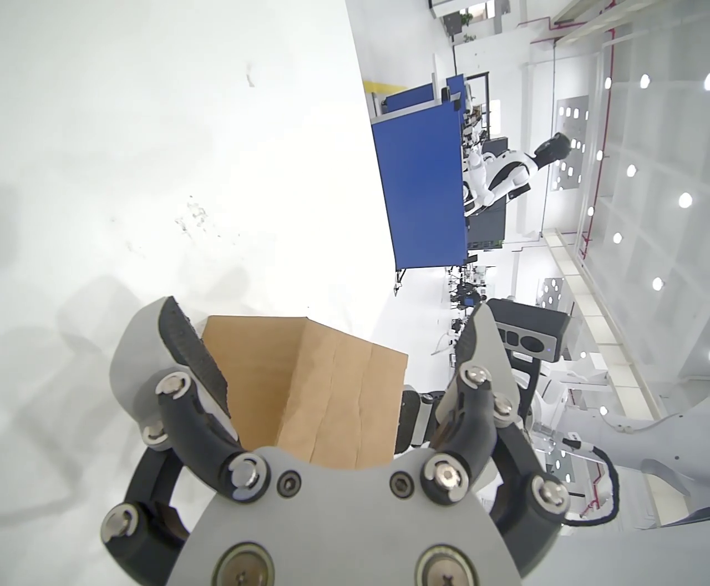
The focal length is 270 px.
Input: How far are the point at (591, 143) and the carton @ (315, 388) from each other?
Output: approximately 7951 millimeters
Input: How far are the point at (475, 171) and the point at (264, 556) from each other?
Output: approximately 2237 millimeters
Input: How far are the point at (92, 409) and the point at (609, 164) from each other?
Output: approximately 8141 millimeters
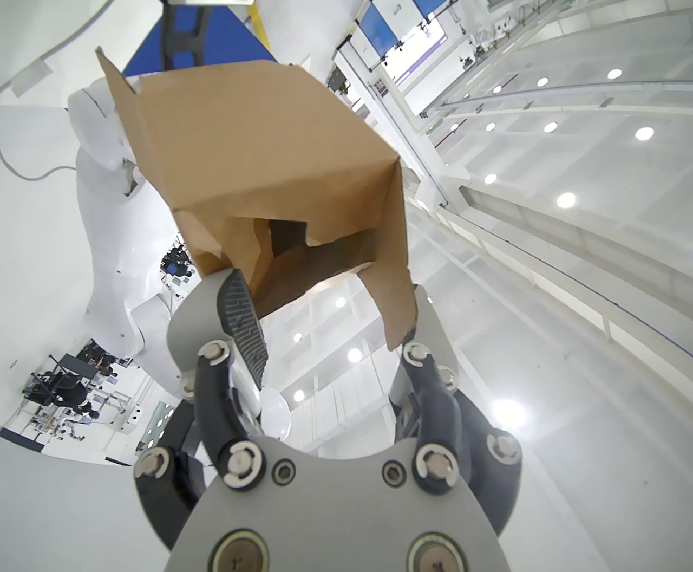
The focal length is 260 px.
Input: How far are the small brown cardboard carton @ (261, 146) and the point at (394, 37) from each other?
Output: approximately 6081 millimeters
Input: How far are the point at (107, 248) and the point at (553, 100) from each other?
Output: approximately 6268 millimeters
Input: How far are the point at (182, 178) and the point at (469, 32) from each other?
Output: approximately 8005 millimeters
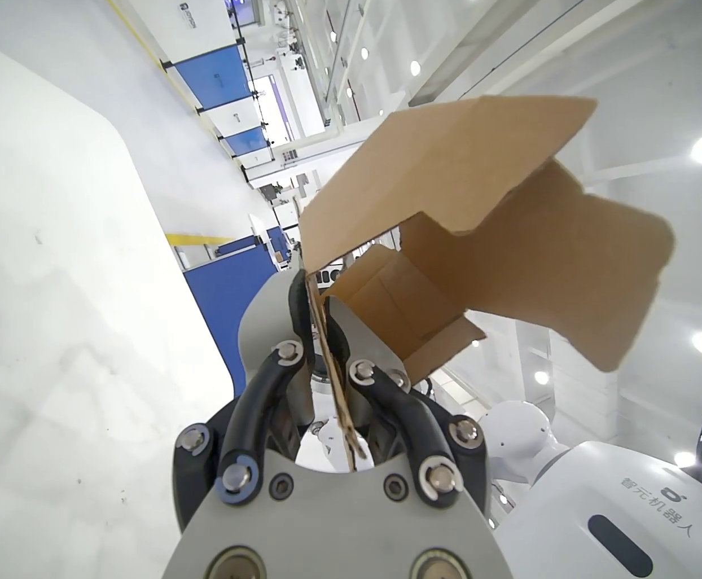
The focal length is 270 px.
Input: How far are the point at (306, 551) and the point at (211, 238) from each other?
Output: approximately 3335 millimeters
Input: How far are the point at (265, 162) and the point at (201, 152) from each other?
Output: approximately 2731 millimeters
Input: How far are the point at (76, 472) and the point at (106, 295) from each other?
Output: approximately 206 millimeters
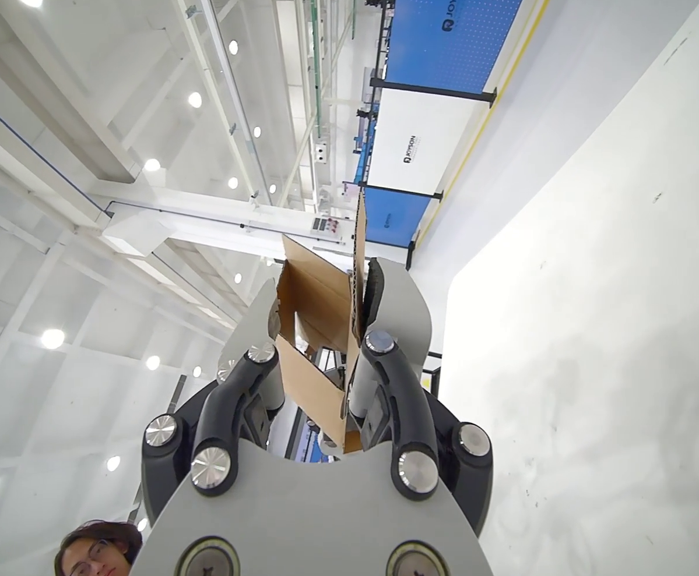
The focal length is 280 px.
Input: How far are the point at (530, 335) and the point at (422, 39) from each other?
Output: approximately 2802 millimeters
Input: How far are the point at (253, 425) and the point at (399, 0) from each other?
Output: approximately 3001 millimeters
Input: How far are the point at (76, 365) and the point at (570, 241) from each other?
Output: approximately 4297 millimeters
